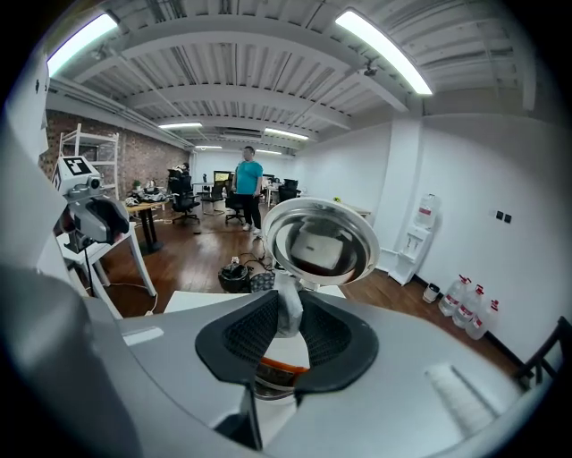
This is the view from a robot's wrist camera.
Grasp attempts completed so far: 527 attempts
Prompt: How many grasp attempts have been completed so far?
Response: 527 attempts

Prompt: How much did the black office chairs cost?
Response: The photo can't show what the chairs cost.

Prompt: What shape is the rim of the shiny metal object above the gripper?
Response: Round

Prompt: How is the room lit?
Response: It is brightly lit by long white lights on the ceiling.

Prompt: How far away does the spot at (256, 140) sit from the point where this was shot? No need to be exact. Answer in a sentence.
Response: The camera is 16 ft from the spot at (256, 140).

